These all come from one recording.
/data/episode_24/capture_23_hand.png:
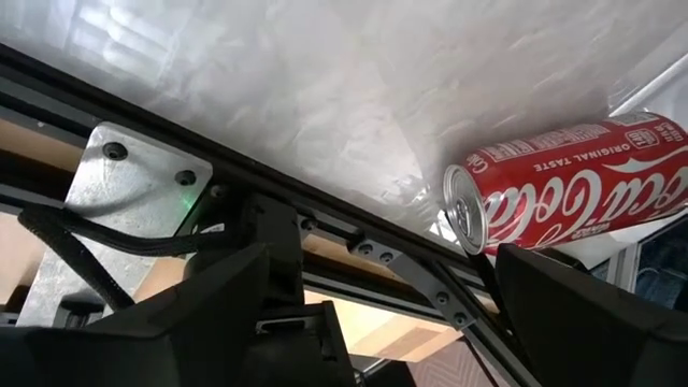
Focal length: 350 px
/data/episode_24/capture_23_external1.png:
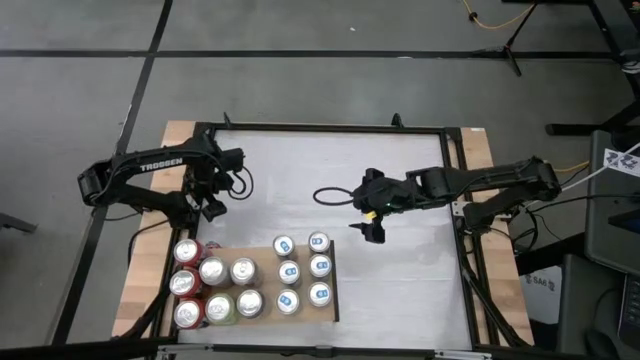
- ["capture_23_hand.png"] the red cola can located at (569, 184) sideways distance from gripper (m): 0.108 right
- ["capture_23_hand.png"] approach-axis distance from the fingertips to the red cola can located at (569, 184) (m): 0.080
